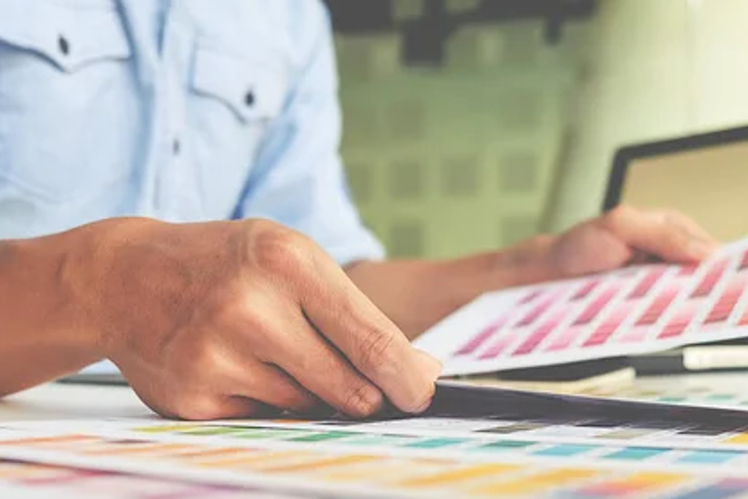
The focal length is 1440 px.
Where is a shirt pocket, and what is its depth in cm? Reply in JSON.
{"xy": [232, 116], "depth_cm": 100.8}
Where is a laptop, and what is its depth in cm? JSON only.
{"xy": [727, 208], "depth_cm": 94.5}
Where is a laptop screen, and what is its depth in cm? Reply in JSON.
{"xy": [745, 179], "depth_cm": 94.1}
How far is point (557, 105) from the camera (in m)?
1.330
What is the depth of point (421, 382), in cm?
58.6
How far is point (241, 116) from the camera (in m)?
1.014
